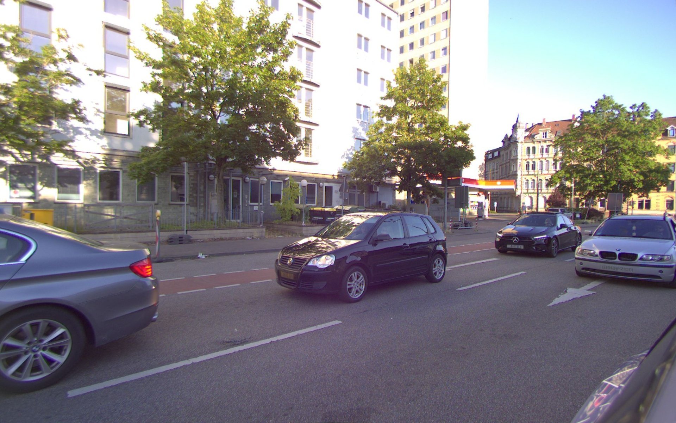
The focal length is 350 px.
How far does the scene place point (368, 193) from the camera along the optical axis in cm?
2967

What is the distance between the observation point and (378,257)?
19.4ft

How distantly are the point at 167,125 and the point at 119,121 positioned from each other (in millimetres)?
8242

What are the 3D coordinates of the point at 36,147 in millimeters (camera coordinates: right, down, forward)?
(-11075, -2167, 13046)

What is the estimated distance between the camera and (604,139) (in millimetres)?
44827

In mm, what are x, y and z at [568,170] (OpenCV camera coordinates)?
(34284, -5200, 51110)

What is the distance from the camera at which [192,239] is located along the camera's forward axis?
13790 mm

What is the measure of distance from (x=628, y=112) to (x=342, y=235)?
54585 millimetres

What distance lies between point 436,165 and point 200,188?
15243 millimetres

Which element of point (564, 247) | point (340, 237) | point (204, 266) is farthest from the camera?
point (564, 247)

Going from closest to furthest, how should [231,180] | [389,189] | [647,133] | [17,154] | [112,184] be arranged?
[17,154]
[112,184]
[231,180]
[389,189]
[647,133]

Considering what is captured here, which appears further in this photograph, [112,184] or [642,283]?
[112,184]

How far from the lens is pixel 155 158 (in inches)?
562

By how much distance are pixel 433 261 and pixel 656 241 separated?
451cm

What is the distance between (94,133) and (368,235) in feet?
53.2

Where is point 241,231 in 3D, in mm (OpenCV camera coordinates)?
(-4088, 1023, 15452)

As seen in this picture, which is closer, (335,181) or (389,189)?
(335,181)

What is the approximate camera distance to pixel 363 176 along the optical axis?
25.2m

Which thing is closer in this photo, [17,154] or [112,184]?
[17,154]

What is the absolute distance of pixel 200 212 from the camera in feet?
65.5

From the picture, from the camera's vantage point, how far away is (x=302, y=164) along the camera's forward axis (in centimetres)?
2493

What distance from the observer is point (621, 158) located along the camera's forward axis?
146 feet

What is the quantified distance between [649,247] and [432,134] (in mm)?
16402
